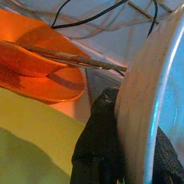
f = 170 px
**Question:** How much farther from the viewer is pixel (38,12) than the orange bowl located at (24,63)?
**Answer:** About 20.5 cm

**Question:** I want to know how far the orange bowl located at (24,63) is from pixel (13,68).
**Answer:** About 3.0 cm

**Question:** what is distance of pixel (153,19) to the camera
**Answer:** About 43.9 cm

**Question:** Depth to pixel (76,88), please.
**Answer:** About 30.8 cm

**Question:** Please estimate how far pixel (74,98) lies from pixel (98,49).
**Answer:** About 27.7 cm

